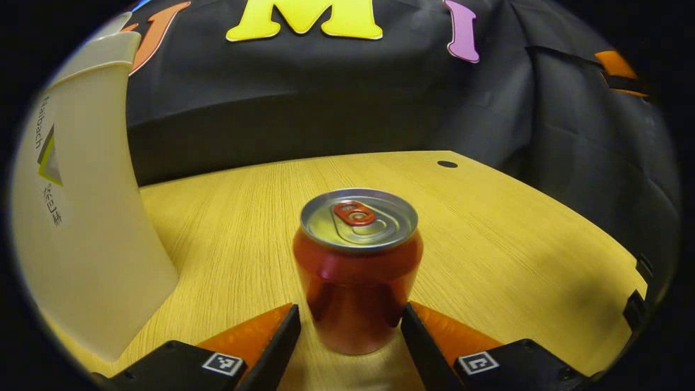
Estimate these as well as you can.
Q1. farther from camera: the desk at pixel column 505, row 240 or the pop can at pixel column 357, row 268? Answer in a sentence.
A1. Out of the desk at pixel column 505, row 240 and the pop can at pixel column 357, row 268, the one further from the camera is the desk.

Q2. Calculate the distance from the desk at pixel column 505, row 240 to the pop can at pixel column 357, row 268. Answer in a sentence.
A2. Taking depth into account, the desk at pixel column 505, row 240 and the pop can at pixel column 357, row 268 are 251 millimeters apart.

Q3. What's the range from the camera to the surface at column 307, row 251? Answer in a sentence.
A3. The range from the camera to the surface at column 307, row 251 is 91 millimeters.

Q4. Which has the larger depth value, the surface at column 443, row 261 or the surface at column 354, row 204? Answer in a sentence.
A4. Comparing the surface at column 443, row 261 with the surface at column 354, row 204, the object at greater depth is the surface at column 443, row 261.

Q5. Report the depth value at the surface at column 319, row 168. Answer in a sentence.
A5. The z-distance from the camera to the surface at column 319, row 168 is 466 millimeters.

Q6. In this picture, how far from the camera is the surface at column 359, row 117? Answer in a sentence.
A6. From the lens, the surface at column 359, row 117 is about 507 millimeters away.

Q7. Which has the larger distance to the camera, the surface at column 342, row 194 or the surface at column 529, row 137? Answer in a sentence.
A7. When the surface at column 342, row 194 and the surface at column 529, row 137 are compared by camera distance, the farther is the surface at column 529, row 137.

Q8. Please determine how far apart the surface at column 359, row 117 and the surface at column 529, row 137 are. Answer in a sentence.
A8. The real-world distance between the surface at column 359, row 117 and the surface at column 529, row 137 is approximately 626 millimeters.

